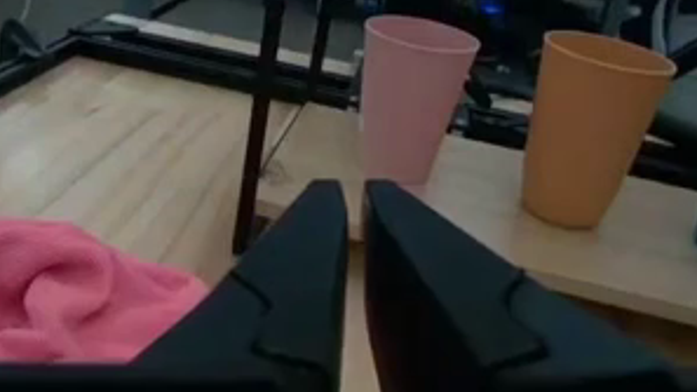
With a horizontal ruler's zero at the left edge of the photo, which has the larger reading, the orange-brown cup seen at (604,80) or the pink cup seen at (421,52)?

the orange-brown cup

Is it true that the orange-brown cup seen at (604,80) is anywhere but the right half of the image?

no

